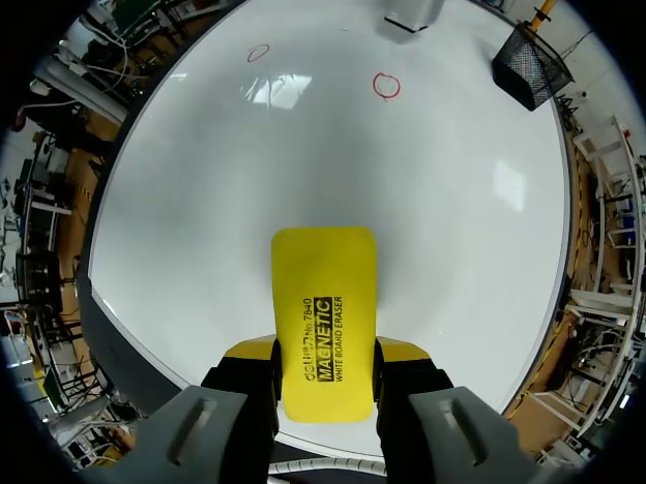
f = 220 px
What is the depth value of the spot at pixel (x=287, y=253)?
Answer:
9.5 centimetres
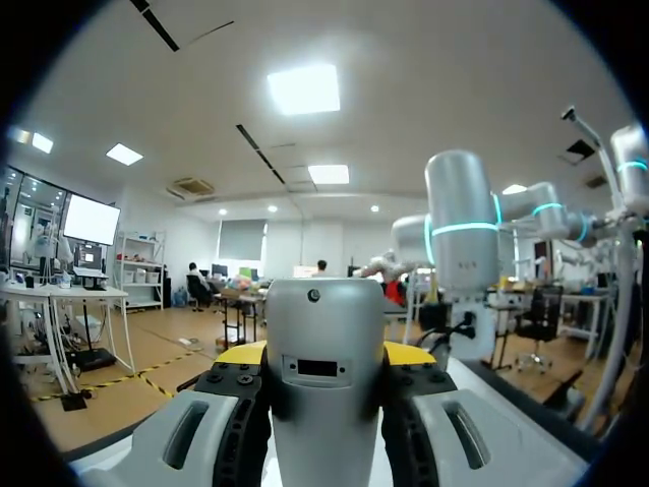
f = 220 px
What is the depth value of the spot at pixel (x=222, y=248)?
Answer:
512.2 centimetres
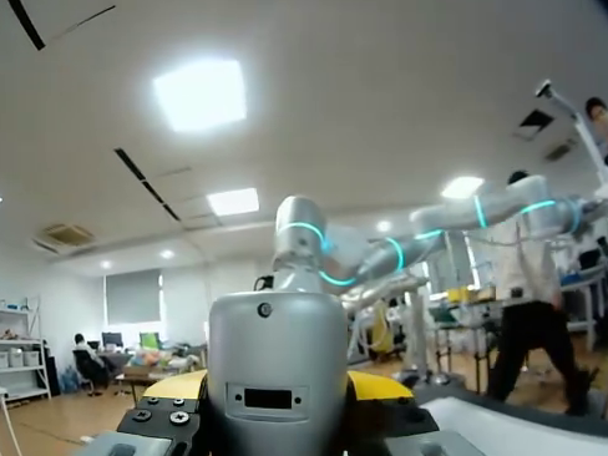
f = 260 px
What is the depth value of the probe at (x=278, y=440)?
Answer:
6.2 centimetres
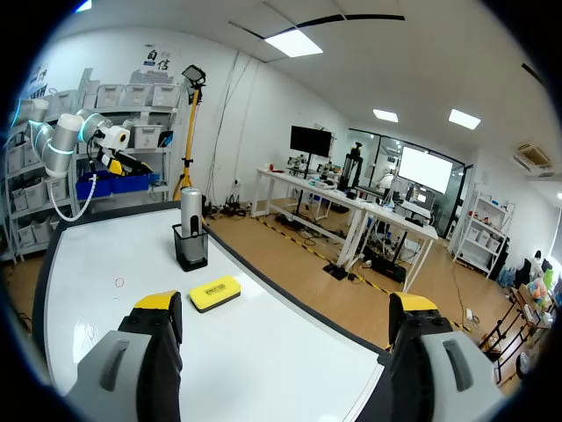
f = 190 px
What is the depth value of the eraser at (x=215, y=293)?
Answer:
33.1 centimetres
